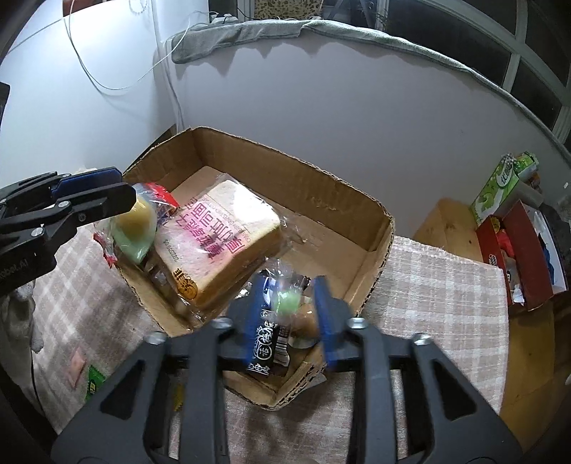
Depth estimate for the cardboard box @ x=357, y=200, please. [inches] That's 7.0 inches.
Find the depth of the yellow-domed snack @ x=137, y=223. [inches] I'd estimate 5.6 inches.
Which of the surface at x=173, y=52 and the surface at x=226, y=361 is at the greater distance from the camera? The surface at x=173, y=52 is further away.
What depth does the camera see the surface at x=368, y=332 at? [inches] Estimated at 2.9 inches.
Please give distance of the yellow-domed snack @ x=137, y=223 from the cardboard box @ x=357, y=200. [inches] 7.1 inches
